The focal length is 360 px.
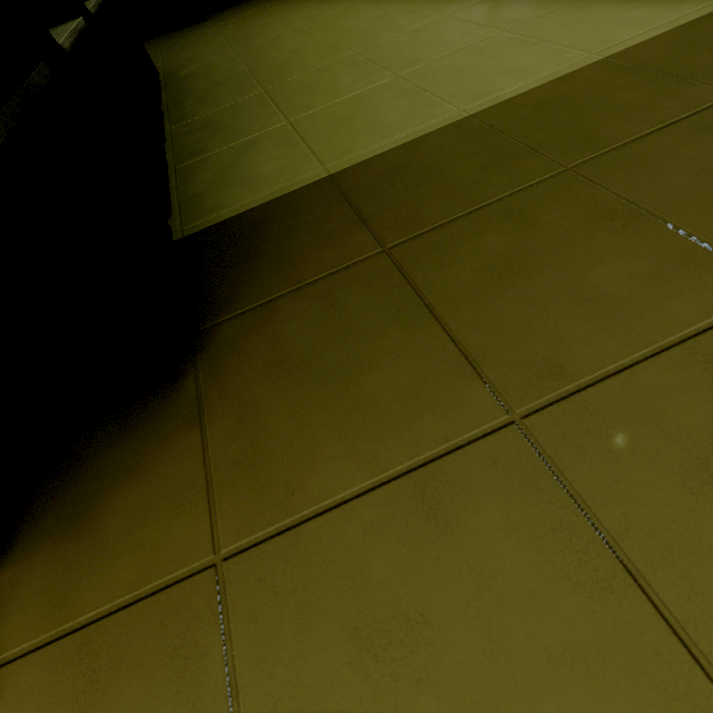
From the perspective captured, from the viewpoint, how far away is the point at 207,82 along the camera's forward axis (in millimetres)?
2080

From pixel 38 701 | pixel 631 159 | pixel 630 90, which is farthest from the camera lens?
pixel 630 90

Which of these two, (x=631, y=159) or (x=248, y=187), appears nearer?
(x=631, y=159)

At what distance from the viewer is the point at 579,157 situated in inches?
35.5

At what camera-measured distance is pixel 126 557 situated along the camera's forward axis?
22.3 inches

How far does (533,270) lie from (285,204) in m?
0.74

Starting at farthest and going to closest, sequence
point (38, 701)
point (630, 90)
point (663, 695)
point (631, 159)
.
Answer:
point (630, 90) > point (631, 159) > point (38, 701) > point (663, 695)

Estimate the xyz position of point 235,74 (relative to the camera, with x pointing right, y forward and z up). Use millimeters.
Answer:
(-698, 2059, 1631)

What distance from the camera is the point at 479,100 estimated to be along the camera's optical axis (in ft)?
3.93

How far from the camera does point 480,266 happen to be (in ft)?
2.49

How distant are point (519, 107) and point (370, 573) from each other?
1.34 m

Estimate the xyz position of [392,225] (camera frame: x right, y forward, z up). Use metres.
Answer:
(0.09, 0.91, 0.33)

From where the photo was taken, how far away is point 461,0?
6.27 feet

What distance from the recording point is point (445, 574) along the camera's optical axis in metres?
0.46

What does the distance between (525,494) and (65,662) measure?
2.25ft

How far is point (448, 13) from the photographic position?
1.83 m

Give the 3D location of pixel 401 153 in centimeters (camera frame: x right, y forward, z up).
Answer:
(14, 111, 63)

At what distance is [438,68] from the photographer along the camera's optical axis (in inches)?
56.7

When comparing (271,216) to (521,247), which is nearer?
(521,247)

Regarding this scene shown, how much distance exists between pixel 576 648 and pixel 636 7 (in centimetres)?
208

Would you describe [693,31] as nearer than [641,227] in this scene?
No

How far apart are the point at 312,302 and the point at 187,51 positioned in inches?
124

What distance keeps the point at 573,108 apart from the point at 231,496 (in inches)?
53.2
